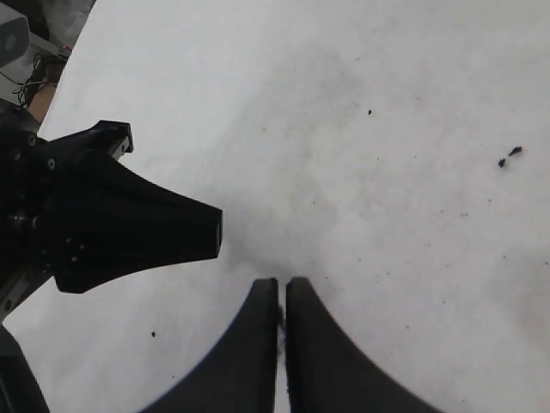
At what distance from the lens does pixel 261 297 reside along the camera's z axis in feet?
0.327

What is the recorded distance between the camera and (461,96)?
0.206 m

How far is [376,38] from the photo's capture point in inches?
9.92

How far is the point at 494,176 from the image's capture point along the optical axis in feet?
0.608

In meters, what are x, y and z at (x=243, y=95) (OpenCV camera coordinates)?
(-0.027, -0.070, 0.318)

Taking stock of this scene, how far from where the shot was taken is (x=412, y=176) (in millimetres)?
210

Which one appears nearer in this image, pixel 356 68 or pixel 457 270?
pixel 457 270

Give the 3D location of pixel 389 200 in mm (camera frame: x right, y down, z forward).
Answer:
(56, 6, 214)

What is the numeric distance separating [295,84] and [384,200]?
111 mm

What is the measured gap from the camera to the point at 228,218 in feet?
0.936

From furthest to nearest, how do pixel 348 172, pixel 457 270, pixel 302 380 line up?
pixel 348 172, pixel 457 270, pixel 302 380

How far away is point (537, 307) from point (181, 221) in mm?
140

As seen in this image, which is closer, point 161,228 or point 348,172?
point 161,228

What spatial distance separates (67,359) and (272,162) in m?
0.247

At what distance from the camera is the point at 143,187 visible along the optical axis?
167 mm

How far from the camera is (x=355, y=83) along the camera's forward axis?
252mm

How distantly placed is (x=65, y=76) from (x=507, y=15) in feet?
1.830

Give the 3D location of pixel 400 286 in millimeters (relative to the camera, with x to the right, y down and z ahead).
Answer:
(56, 46, 196)

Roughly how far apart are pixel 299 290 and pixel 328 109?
6.80 inches

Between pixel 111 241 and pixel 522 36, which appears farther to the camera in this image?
pixel 522 36

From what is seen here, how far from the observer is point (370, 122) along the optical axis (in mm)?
236

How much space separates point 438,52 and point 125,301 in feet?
0.914

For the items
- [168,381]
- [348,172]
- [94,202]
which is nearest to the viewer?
[94,202]
